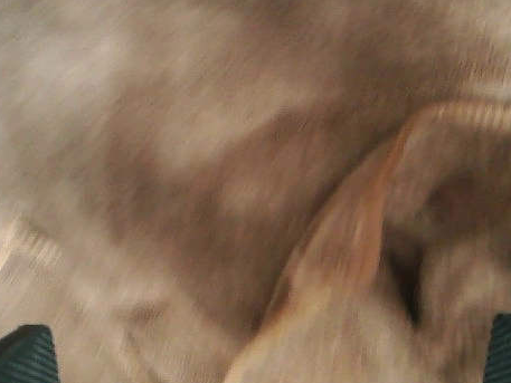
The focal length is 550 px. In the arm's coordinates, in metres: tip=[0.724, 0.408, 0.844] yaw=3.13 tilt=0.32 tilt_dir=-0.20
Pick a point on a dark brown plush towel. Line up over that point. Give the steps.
Dark brown plush towel: pixel (247, 183)
Spot straight below the gripper: (307, 290)
Error right in the image ≈ -0.023 m
Error up in the image ≈ 0.026 m
Image right, in the arm's axes = (cos(yaw), sin(yaw)) = (cos(3.13), sin(3.13)) = (-1.000, 0.012)
Image up, in the arm's axes = (-sin(yaw), cos(yaw)) = (-0.012, -1.000)
Move = error right × image right + error up × image up = -0.023 × (-1.000, 0.012) + 0.026 × (-0.012, -1.000) = (0.023, -0.026) m
New position = tip + move = (0.724, 0.408) + (0.023, -0.026) = (0.747, 0.382) m
Length of the move = √(0.023² + (-0.026)²) = 0.035 m
Lined up before moving (within 0.02 m)? 0.035 ≥ 0.02, so no
